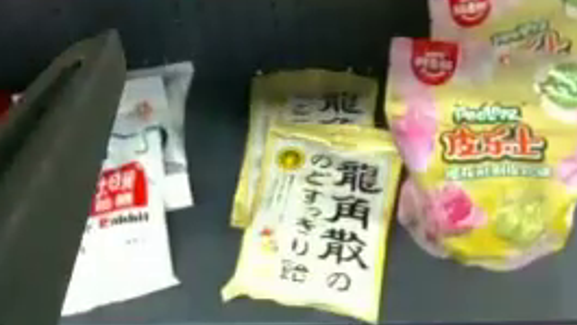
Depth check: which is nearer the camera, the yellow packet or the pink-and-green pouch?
The pink-and-green pouch is closest.
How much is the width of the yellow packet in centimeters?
11.7cm or so.
